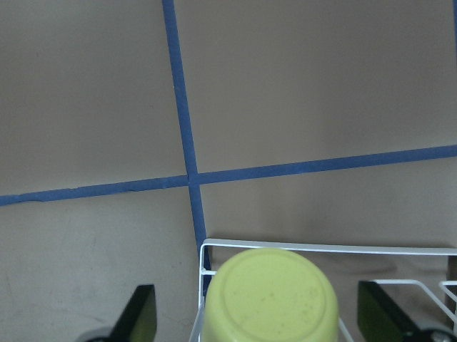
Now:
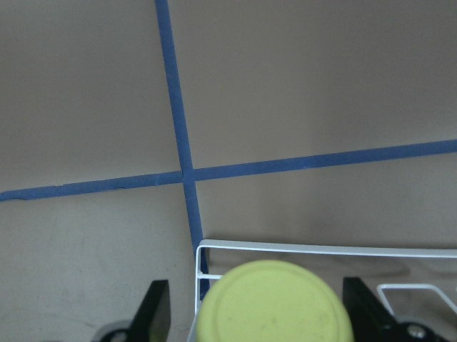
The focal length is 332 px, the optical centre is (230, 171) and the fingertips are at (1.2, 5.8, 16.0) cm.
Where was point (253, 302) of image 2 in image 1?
[255, 280]
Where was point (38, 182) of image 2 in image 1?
[54, 185]
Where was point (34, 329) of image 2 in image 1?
[46, 324]
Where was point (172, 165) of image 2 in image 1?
[178, 170]
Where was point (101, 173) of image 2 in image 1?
[112, 177]
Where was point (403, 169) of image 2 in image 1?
[390, 174]
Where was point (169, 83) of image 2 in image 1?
[176, 89]
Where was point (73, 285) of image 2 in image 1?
[84, 282]
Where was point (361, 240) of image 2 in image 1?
[352, 239]
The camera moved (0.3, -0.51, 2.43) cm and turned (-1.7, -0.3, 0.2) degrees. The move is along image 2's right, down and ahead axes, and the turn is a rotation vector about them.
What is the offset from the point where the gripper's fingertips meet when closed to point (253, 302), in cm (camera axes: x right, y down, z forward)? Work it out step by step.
Same point in image 1: (255, 280)
Lens distortion: small
Without the rotation = (255, 280) rotated by (1.7, 0.3, -0.2) degrees = (257, 269)
Parallax in y = 269 - 302 = -33 px
Pixels from centre = 269 - 171 = 98 px
Depth = (focal length · move down - pixels from centre · move ahead) / parallax = (332 · (-0.51) - 98 · 2.43) / (-33) = (-169.32 - 238.14) / (-33) = -407.46 / (-33) = 12.3 cm
Right of the camera = (x - centre x) · depth / focal length = (253 - 230) · 12.3 / 332 = 0.9 cm
Down from the camera = (y - centre y) · depth / focal length = (302 - 171) · 12.3 / 332 = 4.9 cm
From the fingertips = (right, down, depth) - fingertips = (0.9, 4.9, 12.3) - (1.2, 5.8, 16.0) = (-0.3, -0.9, -3.7) cm
Between the fingers? maybe
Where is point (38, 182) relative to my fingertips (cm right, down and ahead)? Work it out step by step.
Same point in image 1: (54, 185)
Lens distortion: small
Without the rotation = (54, 185) rotated by (1.7, 0.3, -0.2) degrees = (56, 176)
Parallax in x = 56 - 38 = 18 px
Pixels from centre = 56 - 230 = -174 px
Depth = (focal length · move right - pixels from centre · move ahead) / parallax = (332 · 0.3 - (-174) · 2.43) / 18 = (99.6 - (-422.82)) / 18 = 522.42 / 18 = 29.0 cm
Right of the camera = (x - centre x) · depth / focal length = (38 - 230) · 29.0 / 332 = -16.8 cm
Down from the camera = (y - centre y) · depth / focal length = (182 - 171) · 29.0 / 332 = 1.0 cm
From the fingertips = (right, down, depth) - fingertips = (-16.8, 1.0, 29.0) - (1.2, 5.8, 16.0) = (-18.0, -4.8, 13.0) cm
Between the fingers? no
